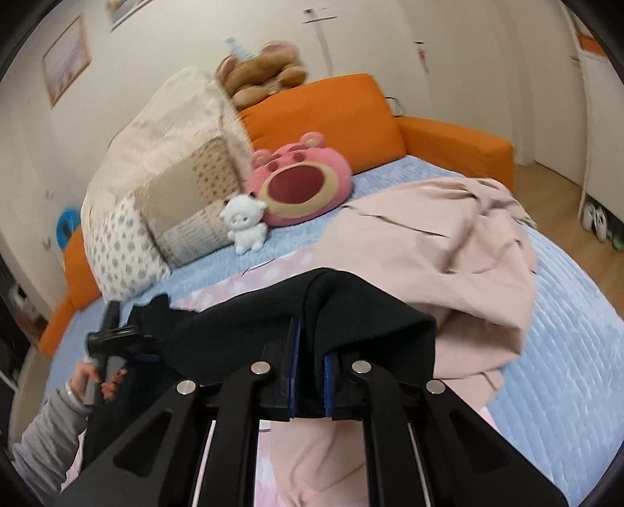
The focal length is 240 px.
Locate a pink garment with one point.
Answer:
(448, 249)

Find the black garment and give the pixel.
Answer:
(351, 311)

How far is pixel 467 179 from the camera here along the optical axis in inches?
14.51

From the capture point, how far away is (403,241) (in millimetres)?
229

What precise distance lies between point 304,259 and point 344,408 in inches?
20.80

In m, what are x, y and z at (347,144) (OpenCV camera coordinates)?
(0.122, -0.410, 0.787)

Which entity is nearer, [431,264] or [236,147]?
[431,264]

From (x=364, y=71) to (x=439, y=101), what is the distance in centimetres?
47.9

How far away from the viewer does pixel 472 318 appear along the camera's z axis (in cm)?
22.0

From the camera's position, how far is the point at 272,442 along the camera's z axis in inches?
9.63

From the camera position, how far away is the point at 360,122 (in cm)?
77.5

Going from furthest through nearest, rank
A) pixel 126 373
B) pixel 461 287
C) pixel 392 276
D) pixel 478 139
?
pixel 478 139, pixel 126 373, pixel 392 276, pixel 461 287

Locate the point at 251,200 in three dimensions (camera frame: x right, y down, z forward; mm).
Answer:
(-189, -179, 699)

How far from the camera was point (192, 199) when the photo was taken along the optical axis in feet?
2.29

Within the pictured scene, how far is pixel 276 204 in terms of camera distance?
0.71m

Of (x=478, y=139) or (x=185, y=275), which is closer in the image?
(x=478, y=139)

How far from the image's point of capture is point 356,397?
0.220ft

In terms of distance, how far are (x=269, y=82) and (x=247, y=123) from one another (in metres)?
0.22

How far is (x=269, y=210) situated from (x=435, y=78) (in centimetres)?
121.4
